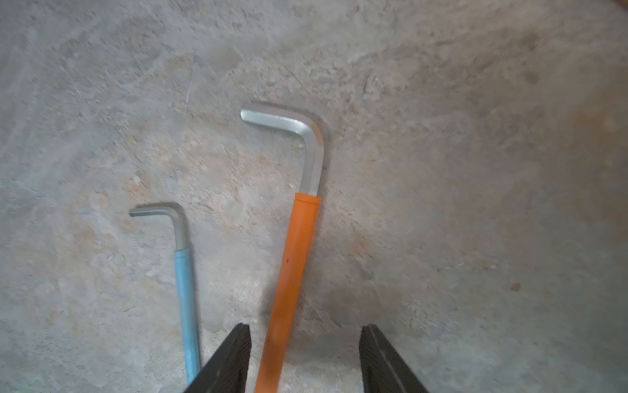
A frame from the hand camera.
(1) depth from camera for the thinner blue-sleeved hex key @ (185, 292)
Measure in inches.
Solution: 4.5 inches
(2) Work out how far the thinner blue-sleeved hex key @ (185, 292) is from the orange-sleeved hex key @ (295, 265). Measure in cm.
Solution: 6.2 centimetres
